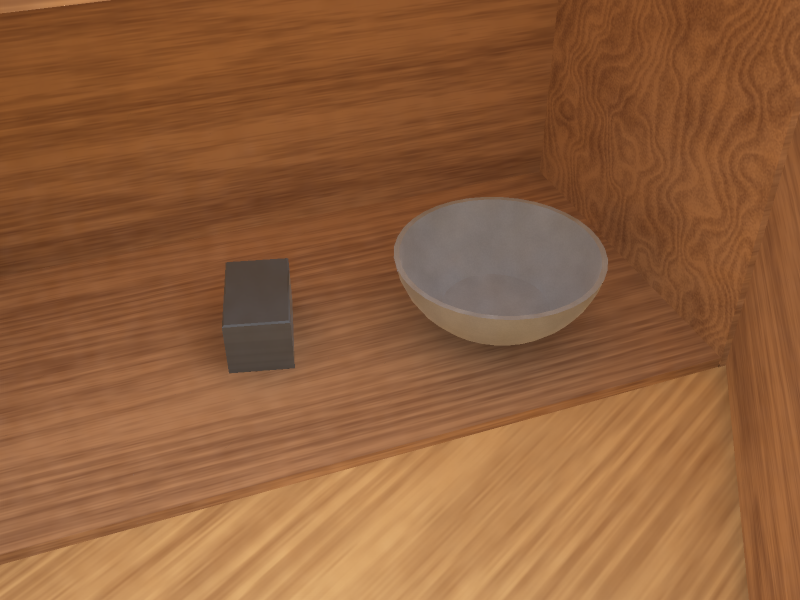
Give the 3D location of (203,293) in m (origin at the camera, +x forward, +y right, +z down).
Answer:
(0.519, -0.112, -0.004)

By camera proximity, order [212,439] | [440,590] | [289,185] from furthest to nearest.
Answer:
[289,185], [212,439], [440,590]

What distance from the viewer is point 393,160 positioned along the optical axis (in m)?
0.581

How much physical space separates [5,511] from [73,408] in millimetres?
64

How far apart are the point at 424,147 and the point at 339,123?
62 mm

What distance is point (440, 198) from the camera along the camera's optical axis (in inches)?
23.63

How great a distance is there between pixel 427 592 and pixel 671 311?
225mm

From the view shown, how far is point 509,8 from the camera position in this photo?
54.6 centimetres

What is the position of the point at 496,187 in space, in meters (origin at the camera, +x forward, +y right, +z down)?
(0.611, 0.065, -0.076)

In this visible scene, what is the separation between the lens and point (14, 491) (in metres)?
0.405

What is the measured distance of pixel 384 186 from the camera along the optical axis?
59.0cm

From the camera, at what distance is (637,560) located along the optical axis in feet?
1.258

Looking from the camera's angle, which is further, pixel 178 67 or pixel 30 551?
pixel 178 67

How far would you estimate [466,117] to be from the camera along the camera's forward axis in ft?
1.906

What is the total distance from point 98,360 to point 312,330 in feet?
0.369

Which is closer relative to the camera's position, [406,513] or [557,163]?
[406,513]

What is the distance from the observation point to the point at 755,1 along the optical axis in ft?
1.297
